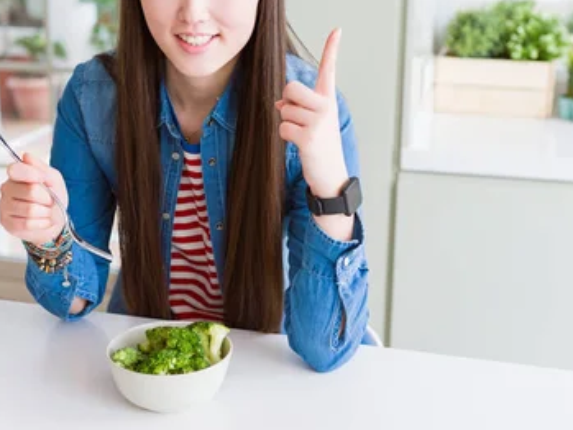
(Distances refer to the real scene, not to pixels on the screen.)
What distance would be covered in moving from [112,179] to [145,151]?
11 centimetres

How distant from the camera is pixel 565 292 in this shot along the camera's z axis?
214cm

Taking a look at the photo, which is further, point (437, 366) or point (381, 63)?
point (381, 63)

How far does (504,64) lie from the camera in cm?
246

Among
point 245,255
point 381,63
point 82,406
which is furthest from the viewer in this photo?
point 381,63

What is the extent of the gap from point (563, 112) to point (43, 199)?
1.75 metres

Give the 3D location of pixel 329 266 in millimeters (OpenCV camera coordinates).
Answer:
(55, 67, 1161)

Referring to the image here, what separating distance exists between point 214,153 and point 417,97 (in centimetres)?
108

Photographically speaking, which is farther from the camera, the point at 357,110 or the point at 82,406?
the point at 357,110

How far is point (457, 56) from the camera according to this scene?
2.53 m

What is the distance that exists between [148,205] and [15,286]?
192cm

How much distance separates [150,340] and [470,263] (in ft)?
4.19

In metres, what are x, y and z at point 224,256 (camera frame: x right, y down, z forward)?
(-0.10, 0.06, 1.37)

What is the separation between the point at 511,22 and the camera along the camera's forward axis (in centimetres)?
247

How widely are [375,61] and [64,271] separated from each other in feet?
3.85

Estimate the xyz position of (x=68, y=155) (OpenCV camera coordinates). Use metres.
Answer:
(-0.34, -0.09, 1.36)

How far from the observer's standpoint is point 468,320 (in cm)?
222

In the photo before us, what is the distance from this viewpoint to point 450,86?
2.51m

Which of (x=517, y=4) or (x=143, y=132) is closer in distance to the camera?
(x=143, y=132)

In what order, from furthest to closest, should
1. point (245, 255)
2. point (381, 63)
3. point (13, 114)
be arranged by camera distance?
1. point (13, 114)
2. point (381, 63)
3. point (245, 255)

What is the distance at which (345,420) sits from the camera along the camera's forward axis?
99 centimetres

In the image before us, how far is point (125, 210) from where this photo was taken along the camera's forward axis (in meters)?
1.33

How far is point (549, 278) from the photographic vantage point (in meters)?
2.14
